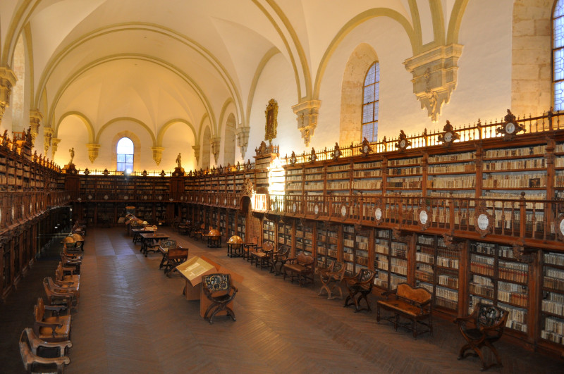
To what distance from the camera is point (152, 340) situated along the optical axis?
625 centimetres

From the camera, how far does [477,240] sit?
6688 mm

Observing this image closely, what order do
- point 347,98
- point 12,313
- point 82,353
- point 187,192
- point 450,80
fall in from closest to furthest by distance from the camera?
point 82,353 < point 12,313 < point 450,80 < point 347,98 < point 187,192

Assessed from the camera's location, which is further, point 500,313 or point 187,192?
point 187,192

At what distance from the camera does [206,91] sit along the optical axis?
915 inches

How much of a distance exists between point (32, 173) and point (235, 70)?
33.7 ft

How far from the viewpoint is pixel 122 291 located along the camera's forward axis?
29.8ft

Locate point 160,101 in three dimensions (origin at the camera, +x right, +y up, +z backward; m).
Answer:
(-9.22, 6.52, -27.30)

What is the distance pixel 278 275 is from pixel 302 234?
181cm

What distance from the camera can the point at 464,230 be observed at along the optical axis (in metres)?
6.61

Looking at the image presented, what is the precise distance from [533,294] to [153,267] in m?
10.4

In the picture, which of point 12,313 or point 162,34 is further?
point 162,34

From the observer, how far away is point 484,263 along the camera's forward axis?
7168mm

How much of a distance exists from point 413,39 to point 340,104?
3.67m

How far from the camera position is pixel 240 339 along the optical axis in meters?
6.41

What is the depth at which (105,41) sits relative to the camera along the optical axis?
1894 cm

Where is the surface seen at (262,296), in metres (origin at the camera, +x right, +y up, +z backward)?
(-0.49, -2.77, -9.05)

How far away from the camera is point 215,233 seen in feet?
50.8

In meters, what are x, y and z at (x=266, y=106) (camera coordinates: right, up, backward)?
(-0.80, 4.09, -18.14)

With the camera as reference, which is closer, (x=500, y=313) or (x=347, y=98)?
(x=500, y=313)

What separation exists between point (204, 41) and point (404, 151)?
13387mm

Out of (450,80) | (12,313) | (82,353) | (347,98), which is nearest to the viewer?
(82,353)

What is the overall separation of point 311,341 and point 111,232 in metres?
18.4
